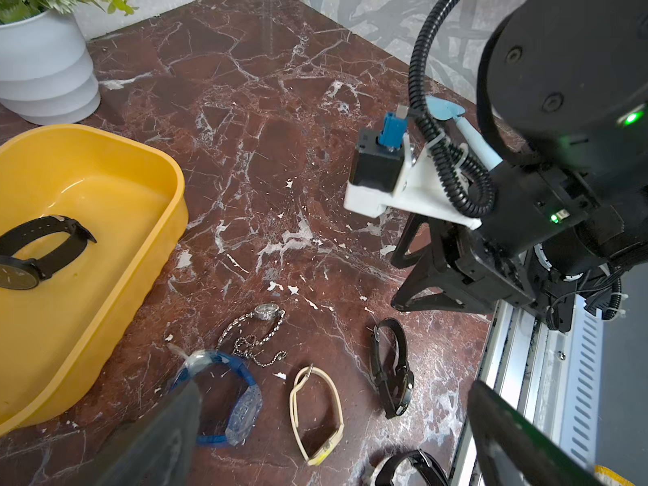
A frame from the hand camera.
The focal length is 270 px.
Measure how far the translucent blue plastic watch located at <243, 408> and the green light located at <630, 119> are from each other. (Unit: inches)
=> roughly 10.6 inches
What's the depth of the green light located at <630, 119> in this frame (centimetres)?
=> roughly 8.2 centimetres
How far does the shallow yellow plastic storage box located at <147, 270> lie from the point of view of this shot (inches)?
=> roughly 10.1 inches
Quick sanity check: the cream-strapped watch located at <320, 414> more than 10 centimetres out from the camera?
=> yes
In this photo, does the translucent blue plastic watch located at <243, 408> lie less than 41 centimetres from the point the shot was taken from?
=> yes
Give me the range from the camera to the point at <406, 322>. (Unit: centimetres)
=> roughly 31.4 centimetres
